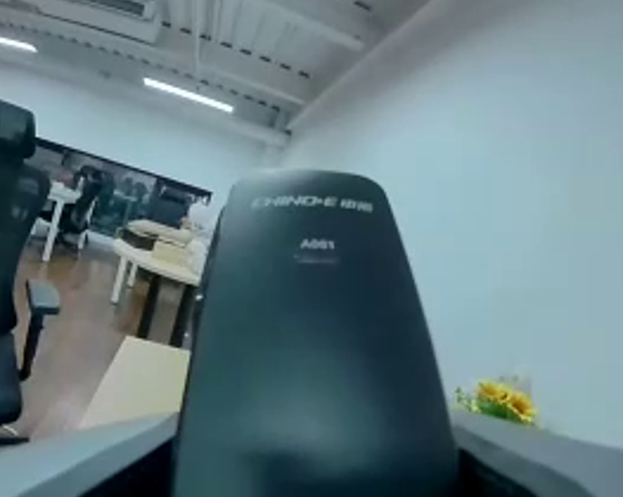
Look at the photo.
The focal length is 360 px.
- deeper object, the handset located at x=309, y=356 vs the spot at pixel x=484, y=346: the spot at pixel x=484, y=346
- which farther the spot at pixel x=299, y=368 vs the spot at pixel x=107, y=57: the spot at pixel x=107, y=57
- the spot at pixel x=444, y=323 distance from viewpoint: 1.25 m
